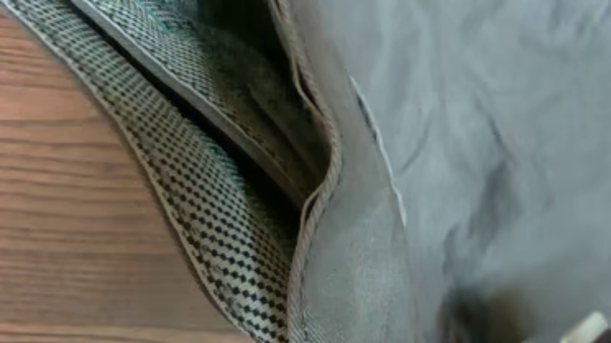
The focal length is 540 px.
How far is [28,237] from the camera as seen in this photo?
28.4cm

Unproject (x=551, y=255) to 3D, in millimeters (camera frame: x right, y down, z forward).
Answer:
(146, 50, 304)

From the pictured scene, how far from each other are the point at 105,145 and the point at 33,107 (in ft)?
0.13

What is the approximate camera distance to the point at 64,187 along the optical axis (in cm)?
28.5

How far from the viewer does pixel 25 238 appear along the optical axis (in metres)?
0.28

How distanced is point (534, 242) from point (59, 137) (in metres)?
0.27

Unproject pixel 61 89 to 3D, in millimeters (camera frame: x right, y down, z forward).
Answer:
(-122, -41, 283)

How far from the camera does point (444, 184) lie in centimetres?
30.0

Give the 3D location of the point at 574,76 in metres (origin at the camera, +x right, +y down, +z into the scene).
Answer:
(0.156, -0.055, 0.304)

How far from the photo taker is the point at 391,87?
305 millimetres

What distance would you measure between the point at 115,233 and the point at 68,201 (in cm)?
2.9

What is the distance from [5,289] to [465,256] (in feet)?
0.82

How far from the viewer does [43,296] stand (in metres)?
0.29

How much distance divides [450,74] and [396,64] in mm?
32

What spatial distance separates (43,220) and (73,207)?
0.02 metres

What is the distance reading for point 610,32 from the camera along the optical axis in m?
0.30

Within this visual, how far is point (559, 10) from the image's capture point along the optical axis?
0.993 feet

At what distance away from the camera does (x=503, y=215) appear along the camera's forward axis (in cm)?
30.2
